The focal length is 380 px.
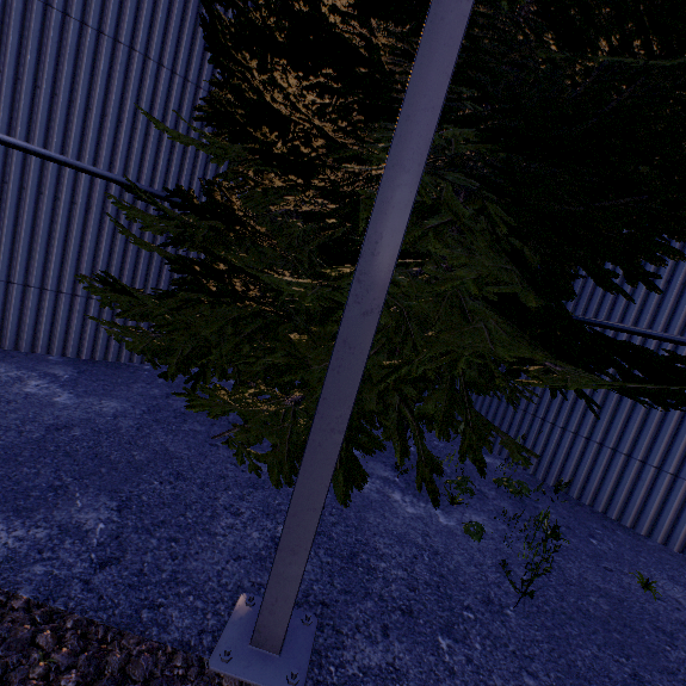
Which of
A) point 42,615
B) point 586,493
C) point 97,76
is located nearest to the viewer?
point 42,615

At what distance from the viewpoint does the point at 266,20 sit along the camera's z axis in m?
3.78

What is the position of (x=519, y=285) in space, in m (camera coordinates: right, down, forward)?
(1.92, -0.62, 4.16)

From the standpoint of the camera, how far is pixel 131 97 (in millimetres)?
5637

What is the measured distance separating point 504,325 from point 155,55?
243 inches

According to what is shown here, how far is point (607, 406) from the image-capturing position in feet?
19.3

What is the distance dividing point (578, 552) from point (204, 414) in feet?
16.3

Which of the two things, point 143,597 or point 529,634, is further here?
point 529,634

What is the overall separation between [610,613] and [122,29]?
29.2 ft

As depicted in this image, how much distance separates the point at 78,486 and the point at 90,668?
1.72m

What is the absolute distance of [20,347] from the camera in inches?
224

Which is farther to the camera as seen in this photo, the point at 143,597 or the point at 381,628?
the point at 381,628

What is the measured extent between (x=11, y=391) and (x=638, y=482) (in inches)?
328

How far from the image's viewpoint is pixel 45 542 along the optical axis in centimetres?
251

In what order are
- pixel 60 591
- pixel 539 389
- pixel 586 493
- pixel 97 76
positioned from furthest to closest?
pixel 539 389 → pixel 586 493 → pixel 97 76 → pixel 60 591

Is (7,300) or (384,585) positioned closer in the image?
(384,585)

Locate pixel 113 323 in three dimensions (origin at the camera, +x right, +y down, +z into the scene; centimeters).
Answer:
(-289, -23, 486)

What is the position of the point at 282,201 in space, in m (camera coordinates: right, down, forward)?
(-0.77, -1.79, 4.93)

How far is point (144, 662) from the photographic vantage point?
6.16 ft

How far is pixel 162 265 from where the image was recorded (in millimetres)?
6450

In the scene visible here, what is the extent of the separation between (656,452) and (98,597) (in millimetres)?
6729

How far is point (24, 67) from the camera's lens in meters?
5.04

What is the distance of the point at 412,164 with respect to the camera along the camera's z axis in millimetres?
1762
